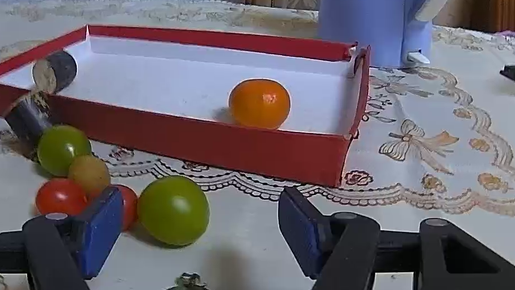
Someone meant to say 'the right one' of the red cherry tomato @ <59, 196> and the green round fruit @ <173, 206>, as the camera sees them, but said 'the left one' by mistake. Which did they intend, the red cherry tomato @ <59, 196> or the green round fruit @ <173, 206>?
the green round fruit

Would a block dropped immediately to the image-left of the green round fruit @ <173, 206> crowd the space between the green round fruit @ <173, 206> and the red cherry tomato @ <59, 196>?
yes

